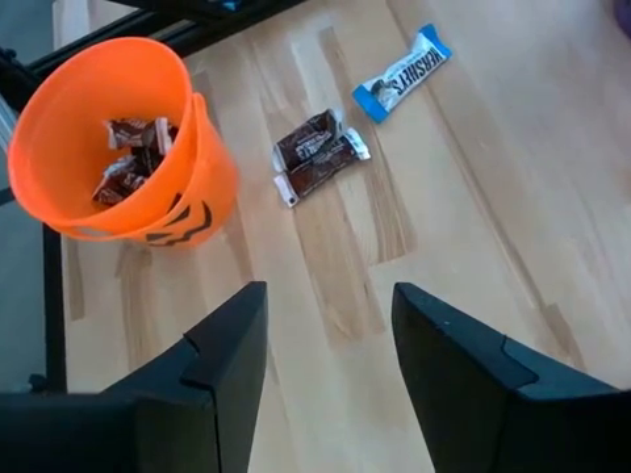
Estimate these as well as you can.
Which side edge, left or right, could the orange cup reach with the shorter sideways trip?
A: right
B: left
B
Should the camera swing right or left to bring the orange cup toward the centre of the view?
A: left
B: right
A
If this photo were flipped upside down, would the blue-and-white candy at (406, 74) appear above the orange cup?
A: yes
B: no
B
